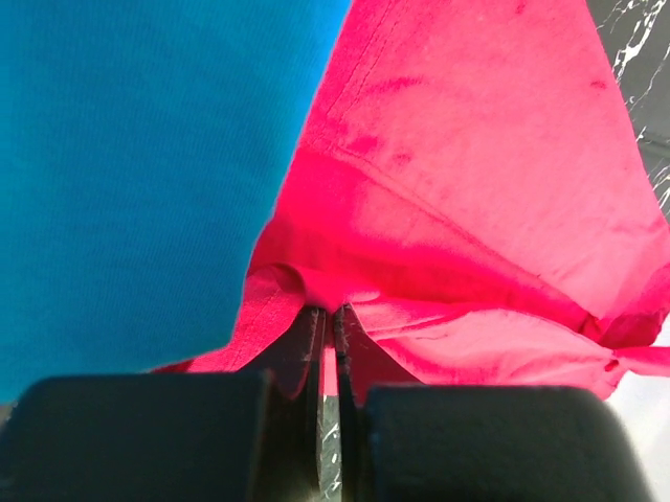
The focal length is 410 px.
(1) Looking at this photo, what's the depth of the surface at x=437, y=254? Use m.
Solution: 0.215
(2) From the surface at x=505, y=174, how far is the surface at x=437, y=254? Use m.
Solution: 0.053
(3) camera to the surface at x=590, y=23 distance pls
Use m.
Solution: 0.178
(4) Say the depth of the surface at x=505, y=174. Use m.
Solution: 0.208
